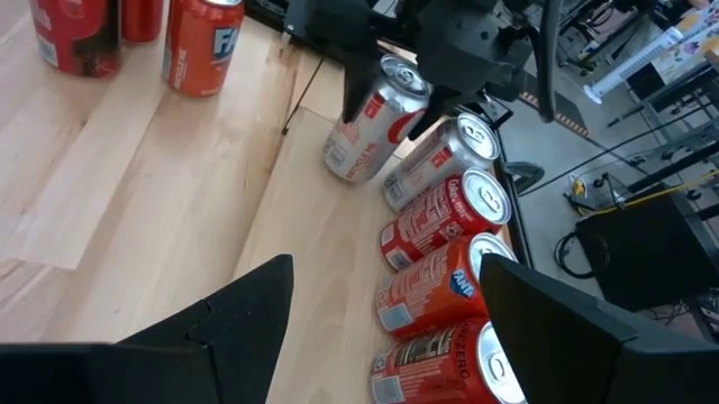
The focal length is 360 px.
What's the planar correction from the current tool axis to the red can at (203, 20) (inches)? Round it.
=> left: 6 inches, up: 4 inches
How far in front of the end effector tip, along its axis, is the red can at (203, 20) (inches)? Round it.
=> about 11 inches
